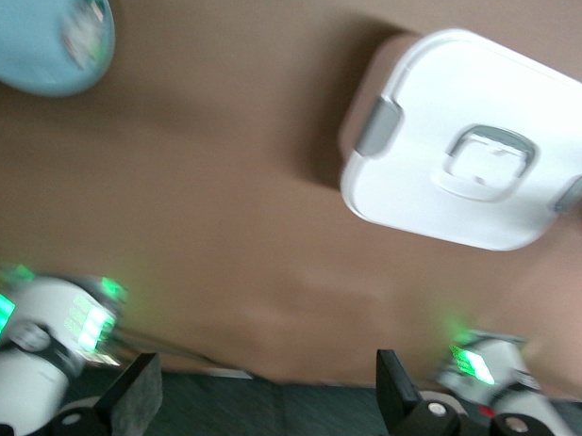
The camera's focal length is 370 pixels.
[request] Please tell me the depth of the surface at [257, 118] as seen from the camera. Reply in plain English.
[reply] The distance from the camera to the surface at [257, 118] is 53.7 centimetres.
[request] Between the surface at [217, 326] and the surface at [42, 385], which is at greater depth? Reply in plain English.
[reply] For the surface at [217, 326] versus the surface at [42, 385], the deeper object is the surface at [217, 326].
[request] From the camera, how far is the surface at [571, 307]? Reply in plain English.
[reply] The scene depth at the surface at [571, 307] is 92.8 centimetres.
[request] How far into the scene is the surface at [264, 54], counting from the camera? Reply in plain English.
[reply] From the lens, the surface at [264, 54] is about 48.8 centimetres away.
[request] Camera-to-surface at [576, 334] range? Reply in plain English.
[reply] The distance between the lens and the surface at [576, 334] is 100.8 centimetres.
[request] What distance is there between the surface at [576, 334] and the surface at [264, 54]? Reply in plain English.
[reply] A straight line from the surface at [576, 334] to the surface at [264, 54] would be 112.8 centimetres long.
